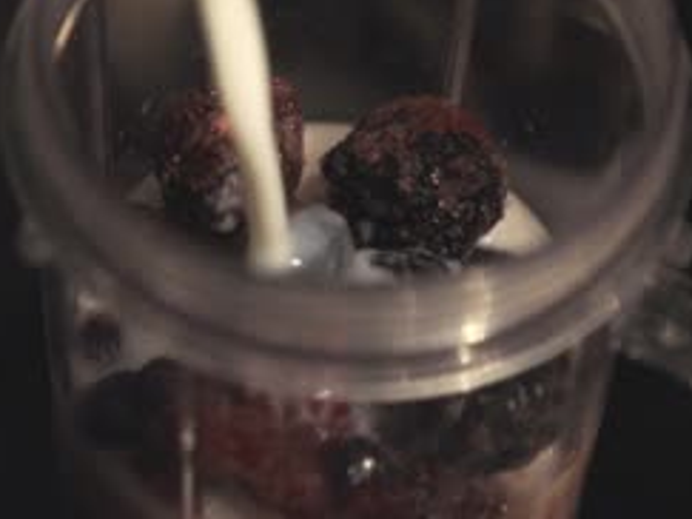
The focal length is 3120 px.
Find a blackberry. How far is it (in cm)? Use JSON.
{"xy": [482, 423], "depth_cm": 37.2}
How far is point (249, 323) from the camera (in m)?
0.349
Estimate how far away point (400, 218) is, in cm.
38.8
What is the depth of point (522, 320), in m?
0.355
